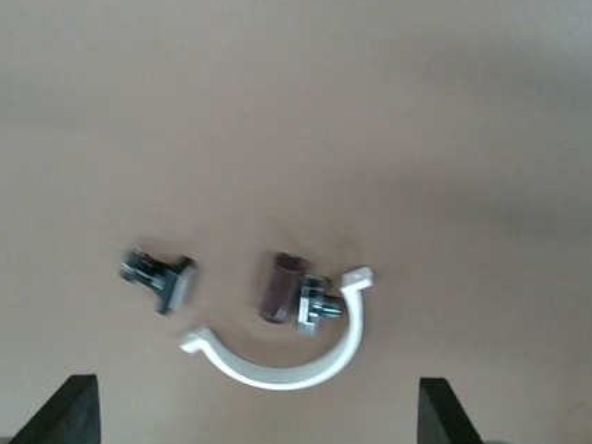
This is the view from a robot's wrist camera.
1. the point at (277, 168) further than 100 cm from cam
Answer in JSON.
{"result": false}
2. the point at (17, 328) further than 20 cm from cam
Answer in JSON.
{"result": true}
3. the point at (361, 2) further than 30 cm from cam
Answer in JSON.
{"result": true}
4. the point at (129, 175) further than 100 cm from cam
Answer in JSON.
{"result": false}
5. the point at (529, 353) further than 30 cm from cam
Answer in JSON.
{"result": true}
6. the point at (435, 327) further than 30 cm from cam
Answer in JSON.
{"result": true}
